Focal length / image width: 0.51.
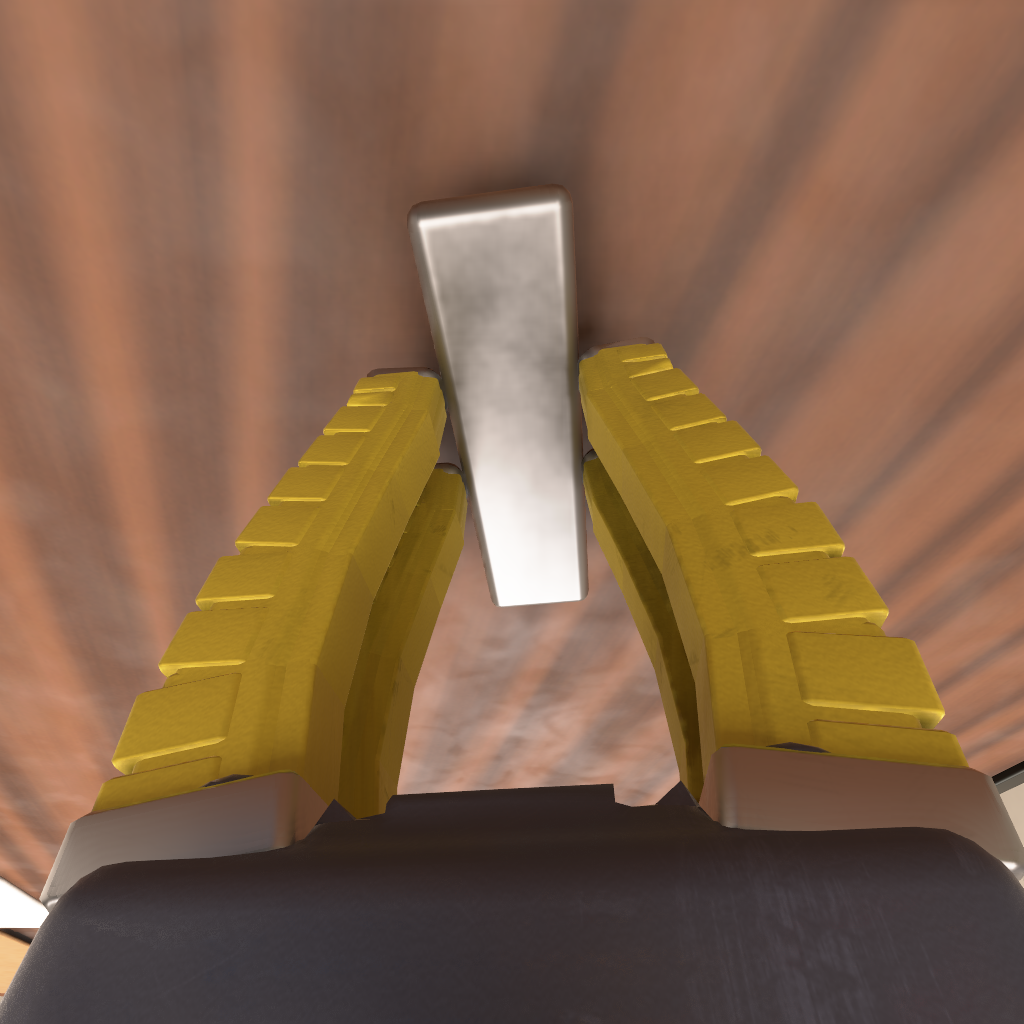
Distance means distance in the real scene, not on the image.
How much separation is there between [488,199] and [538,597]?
12.3 cm

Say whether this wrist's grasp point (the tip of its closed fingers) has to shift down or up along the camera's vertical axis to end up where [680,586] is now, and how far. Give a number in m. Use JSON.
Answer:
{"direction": "down", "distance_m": 0.030}

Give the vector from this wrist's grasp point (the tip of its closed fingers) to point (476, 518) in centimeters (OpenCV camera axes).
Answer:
(-1.2, 2.1, 2.1)

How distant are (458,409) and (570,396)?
29 mm

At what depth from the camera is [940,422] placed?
176mm

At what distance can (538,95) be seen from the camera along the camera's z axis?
4.62 inches

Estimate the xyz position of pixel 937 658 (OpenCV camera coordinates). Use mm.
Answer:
(209, 72, 268)

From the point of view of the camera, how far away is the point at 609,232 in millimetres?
136

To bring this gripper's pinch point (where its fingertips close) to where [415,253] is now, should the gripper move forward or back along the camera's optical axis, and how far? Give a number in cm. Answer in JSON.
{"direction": "back", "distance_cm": 2.9}

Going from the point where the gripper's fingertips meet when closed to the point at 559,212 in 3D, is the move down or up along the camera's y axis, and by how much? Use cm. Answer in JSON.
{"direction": "up", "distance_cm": 4.1}

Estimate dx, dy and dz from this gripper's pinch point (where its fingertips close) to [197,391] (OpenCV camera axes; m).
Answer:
(-0.095, -0.017, 0.017)

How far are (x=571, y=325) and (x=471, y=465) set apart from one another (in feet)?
0.15

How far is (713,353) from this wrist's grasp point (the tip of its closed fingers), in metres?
0.06

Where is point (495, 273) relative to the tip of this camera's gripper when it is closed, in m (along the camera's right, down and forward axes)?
(-0.005, -0.032, -0.027)

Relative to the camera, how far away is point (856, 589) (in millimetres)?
70

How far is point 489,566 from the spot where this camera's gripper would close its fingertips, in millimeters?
51

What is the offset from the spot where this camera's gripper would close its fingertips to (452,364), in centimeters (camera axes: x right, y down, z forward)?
(-1.6, -1.6, -1.3)

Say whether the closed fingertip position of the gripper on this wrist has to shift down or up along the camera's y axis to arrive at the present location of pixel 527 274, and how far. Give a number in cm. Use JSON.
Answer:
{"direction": "up", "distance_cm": 3.2}

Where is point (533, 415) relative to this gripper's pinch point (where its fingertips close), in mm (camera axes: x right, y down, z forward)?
(4, -6, -4)

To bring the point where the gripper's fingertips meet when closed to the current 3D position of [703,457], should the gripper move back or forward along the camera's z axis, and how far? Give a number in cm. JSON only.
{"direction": "back", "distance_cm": 5.2}
